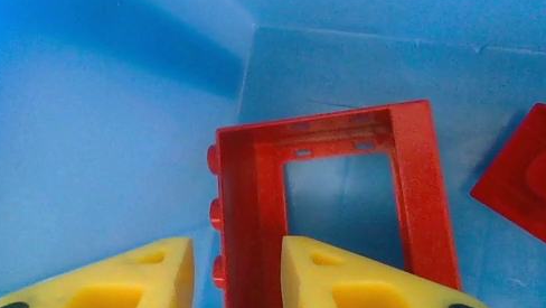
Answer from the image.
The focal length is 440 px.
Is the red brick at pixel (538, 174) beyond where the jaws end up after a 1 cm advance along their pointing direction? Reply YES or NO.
YES
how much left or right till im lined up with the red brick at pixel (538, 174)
7.7 cm to the right
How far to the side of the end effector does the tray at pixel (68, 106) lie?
3.2 cm to the left
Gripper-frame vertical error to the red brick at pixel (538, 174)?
0.6 cm up
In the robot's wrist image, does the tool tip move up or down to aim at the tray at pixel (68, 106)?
up
